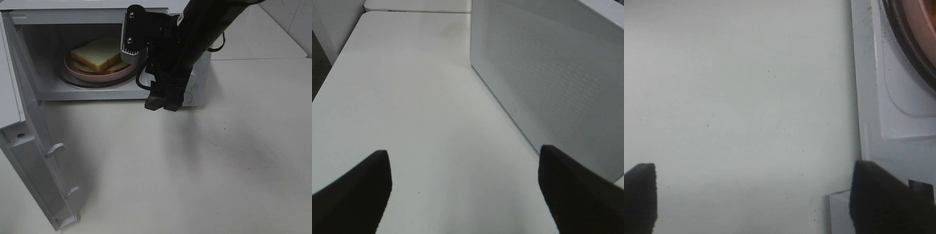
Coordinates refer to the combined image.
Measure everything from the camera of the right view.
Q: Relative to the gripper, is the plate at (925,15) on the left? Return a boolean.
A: False
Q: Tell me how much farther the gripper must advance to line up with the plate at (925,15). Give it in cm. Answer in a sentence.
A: Moving straight along its axis, the tool tip reaches the level of the plate at (925,15) after 15.7 cm.
